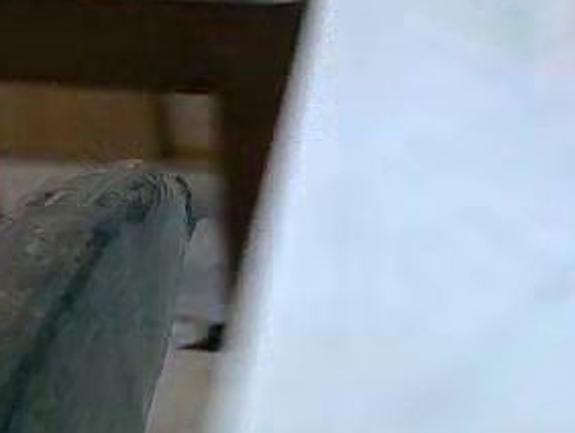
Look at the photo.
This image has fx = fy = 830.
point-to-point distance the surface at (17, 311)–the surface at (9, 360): 6 mm.
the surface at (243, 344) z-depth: 224 mm.
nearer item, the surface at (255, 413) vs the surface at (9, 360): The surface at (9, 360).
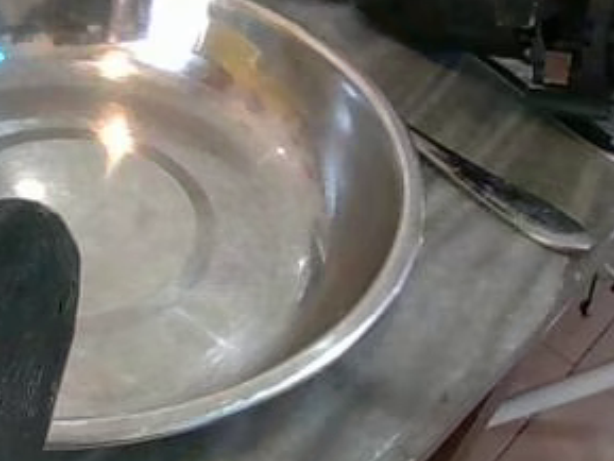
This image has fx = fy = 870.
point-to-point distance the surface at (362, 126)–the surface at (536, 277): 62 mm.
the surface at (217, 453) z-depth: 175 mm.
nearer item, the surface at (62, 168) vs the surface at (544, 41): The surface at (62, 168).
